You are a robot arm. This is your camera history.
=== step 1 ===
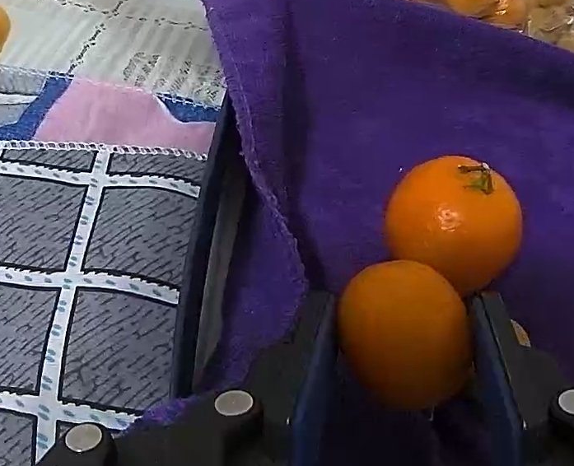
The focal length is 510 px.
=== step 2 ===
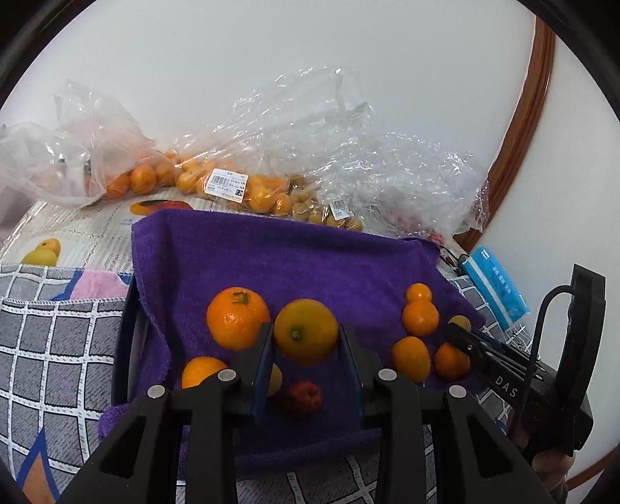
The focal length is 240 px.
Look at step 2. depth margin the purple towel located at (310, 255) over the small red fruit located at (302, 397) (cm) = 13
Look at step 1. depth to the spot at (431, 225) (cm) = 14
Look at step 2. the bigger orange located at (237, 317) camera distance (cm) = 14
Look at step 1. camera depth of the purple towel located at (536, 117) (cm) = 22
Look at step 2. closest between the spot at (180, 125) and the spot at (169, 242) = spot at (169, 242)
